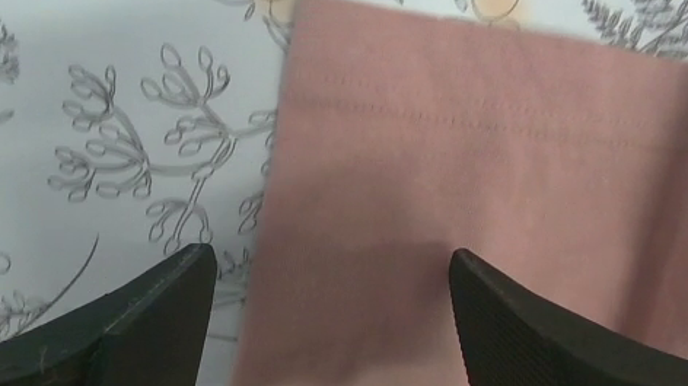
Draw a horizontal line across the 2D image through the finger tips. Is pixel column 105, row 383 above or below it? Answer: Below.
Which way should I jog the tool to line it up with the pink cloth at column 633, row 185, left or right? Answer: Right.
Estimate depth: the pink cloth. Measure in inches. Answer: About 6.3 inches.
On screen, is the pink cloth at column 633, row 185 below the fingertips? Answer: No.
